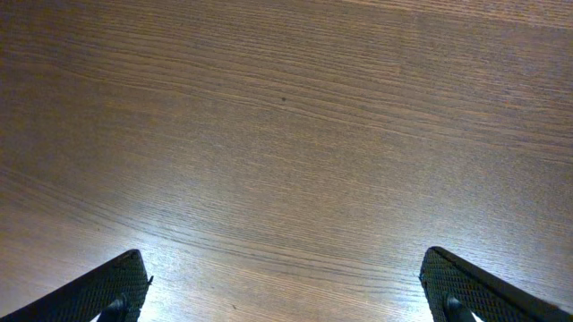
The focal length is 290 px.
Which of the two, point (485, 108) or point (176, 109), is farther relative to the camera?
point (176, 109)

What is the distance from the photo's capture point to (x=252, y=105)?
0.28 meters

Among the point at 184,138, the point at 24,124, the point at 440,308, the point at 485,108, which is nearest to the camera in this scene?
the point at 440,308

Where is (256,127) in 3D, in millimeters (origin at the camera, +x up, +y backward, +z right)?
(34, -288, -31)

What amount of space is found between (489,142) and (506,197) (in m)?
0.05

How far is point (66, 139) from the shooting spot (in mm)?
327

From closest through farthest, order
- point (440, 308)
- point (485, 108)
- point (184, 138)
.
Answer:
point (440, 308)
point (485, 108)
point (184, 138)

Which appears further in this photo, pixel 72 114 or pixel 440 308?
pixel 72 114

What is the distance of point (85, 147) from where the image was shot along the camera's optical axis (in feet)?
1.06

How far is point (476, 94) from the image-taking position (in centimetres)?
25.1

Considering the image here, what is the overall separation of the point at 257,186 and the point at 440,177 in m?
0.18

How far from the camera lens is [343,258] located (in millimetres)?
300

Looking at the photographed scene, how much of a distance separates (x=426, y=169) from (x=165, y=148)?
26.4 cm

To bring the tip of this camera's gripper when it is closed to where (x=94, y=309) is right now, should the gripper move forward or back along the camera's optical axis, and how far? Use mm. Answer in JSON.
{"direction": "back", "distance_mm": 25}

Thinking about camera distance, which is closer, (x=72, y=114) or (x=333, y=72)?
(x=333, y=72)

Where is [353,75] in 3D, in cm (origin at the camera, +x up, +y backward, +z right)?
(7.9, -26.4, 6.0)

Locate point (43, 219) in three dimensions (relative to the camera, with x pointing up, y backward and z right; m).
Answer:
(-0.071, -0.354, -0.301)

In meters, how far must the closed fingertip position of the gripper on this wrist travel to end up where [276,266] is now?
0.23

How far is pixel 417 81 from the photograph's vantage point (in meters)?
0.26

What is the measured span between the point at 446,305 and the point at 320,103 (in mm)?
214

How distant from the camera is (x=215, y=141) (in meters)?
0.30

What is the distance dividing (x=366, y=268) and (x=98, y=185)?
31.1 cm

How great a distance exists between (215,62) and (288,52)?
0.238ft

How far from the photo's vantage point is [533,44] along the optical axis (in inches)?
9.32

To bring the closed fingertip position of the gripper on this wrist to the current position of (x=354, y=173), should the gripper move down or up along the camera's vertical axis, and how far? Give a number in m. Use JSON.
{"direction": "up", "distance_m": 0.022}

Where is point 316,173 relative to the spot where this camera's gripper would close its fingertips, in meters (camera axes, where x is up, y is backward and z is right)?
(0.023, -0.192, 0.029)

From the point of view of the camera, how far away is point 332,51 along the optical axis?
0.26 metres
